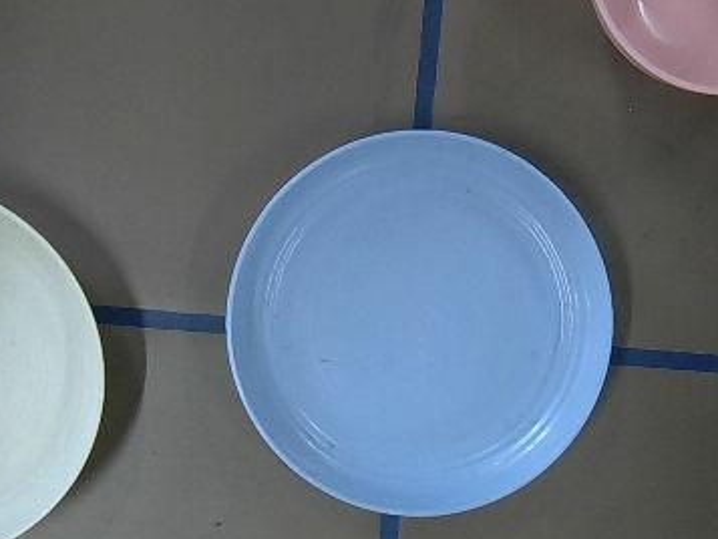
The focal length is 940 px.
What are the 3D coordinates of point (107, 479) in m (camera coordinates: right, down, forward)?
(-0.138, 0.115, 0.514)

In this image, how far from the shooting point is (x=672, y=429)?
0.505m

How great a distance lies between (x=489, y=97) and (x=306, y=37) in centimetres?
10.2

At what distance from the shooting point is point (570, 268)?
1.619 ft

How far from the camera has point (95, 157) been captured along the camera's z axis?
51.2 centimetres

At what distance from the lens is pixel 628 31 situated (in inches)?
18.73

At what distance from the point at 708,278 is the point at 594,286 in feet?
0.225

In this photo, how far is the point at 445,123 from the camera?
1.664ft

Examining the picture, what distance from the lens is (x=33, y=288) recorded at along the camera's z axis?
1.643ft

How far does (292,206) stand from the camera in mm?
492

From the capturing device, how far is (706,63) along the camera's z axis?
0.481 metres

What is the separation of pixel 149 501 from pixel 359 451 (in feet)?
0.390

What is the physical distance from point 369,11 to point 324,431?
22.5 centimetres

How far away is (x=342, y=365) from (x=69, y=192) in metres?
0.173

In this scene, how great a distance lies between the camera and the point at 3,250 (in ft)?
1.634

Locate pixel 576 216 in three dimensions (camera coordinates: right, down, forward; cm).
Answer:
(11.3, -2.8, 48.4)

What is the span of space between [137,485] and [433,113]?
0.259 metres

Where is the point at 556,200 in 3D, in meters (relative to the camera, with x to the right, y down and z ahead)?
(0.102, -0.036, 0.485)
